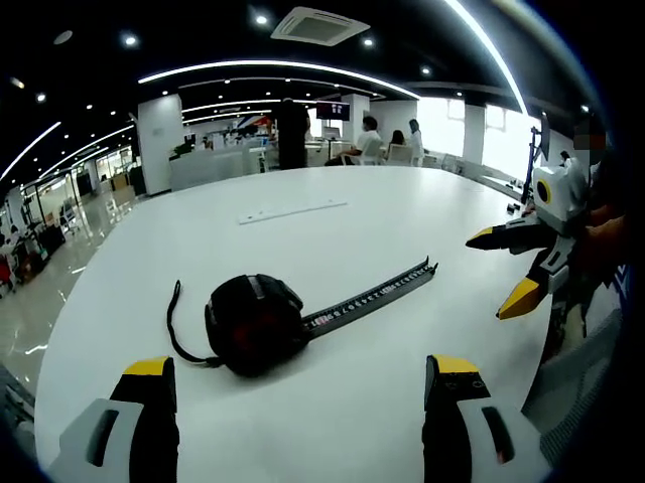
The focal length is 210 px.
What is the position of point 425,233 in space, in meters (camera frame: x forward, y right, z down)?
(0.429, 0.257, -0.051)

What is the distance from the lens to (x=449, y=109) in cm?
372.6

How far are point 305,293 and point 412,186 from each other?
2.621 feet

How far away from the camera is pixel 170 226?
1.571ft

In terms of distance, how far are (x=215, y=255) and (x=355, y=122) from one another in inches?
255.85

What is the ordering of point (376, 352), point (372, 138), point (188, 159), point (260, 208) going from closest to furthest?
point (376, 352), point (260, 208), point (188, 159), point (372, 138)

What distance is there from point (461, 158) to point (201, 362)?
5954mm

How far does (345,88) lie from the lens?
491.3 centimetres

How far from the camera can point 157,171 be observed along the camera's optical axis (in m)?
3.893

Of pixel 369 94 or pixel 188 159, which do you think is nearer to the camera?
pixel 188 159

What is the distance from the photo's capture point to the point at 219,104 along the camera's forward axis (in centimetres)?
494.2

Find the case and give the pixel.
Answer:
[256, 322]

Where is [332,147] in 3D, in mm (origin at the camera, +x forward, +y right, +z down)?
(4273, 459, -2409)

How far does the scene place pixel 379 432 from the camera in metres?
0.126

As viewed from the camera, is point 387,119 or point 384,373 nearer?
point 384,373

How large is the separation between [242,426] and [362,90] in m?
7.128

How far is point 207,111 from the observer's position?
4964 mm

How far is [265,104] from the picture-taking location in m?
5.596
